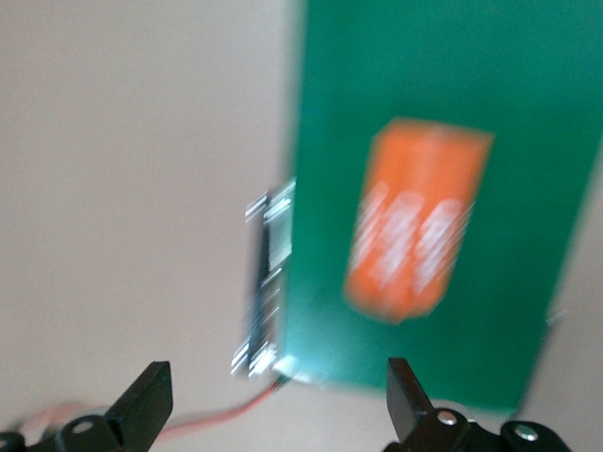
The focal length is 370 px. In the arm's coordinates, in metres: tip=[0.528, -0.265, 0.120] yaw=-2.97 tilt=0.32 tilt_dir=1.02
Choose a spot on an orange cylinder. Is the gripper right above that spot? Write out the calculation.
Orange cylinder: at (414, 222)
Where the gripper would land: (308, 300)
Offset right in the image ≈ 0.058 m
Offset up in the image ≈ 0.052 m
Image right, in the arm's axes = (cos(yaw), sin(yaw)) = (cos(-2.97), sin(-2.97)) = (-0.985, -0.171)
Image up, in the arm's axes = (-sin(yaw), cos(yaw)) = (0.171, -0.985)
Move = offset right · image right + offset up · image up = 0.058 · (-0.985, -0.171) + 0.052 · (0.171, -0.985) = (-0.048, -0.061) m
New position = tip + move = (0.528, -0.265) + (-0.048, -0.061) = (0.480, -0.326) m
Distance to move = √((-0.048)² + (-0.061)²) = 0.078 m
Lined up (within 0.02 m)? 0.078 ≥ 0.02, so no
